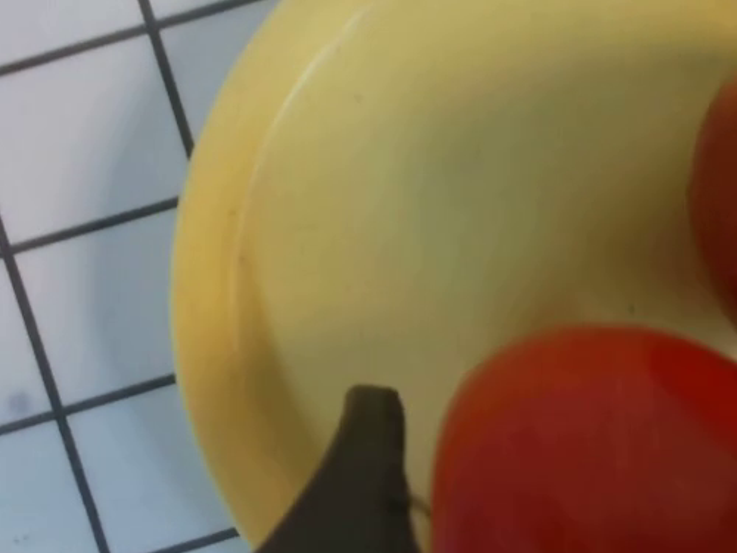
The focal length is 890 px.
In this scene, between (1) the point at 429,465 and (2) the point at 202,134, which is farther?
(1) the point at 429,465

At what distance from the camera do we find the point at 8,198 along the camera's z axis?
0.209m

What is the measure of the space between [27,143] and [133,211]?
2.9cm

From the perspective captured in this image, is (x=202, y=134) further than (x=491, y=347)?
No

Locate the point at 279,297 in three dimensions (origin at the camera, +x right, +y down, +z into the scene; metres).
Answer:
(-0.021, 0.005, 0.209)

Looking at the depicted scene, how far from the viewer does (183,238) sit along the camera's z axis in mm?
189

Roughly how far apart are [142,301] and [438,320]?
0.071 meters

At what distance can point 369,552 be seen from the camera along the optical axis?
0.074 m

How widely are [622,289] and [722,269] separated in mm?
47

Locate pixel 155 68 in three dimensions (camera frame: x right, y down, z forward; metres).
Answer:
(-0.050, -0.049, 0.208)

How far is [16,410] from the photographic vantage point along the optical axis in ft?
0.694

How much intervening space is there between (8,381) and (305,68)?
102 millimetres

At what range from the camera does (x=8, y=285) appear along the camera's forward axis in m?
0.210

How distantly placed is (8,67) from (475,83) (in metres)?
0.109

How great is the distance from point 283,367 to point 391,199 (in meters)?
0.047

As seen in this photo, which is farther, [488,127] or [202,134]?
[488,127]

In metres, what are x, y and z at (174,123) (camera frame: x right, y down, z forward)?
(-0.046, -0.036, 0.209)

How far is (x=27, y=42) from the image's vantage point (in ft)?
0.678

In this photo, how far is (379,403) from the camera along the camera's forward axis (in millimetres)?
106

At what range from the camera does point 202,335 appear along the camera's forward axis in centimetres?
19.6

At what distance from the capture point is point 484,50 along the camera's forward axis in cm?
20.6
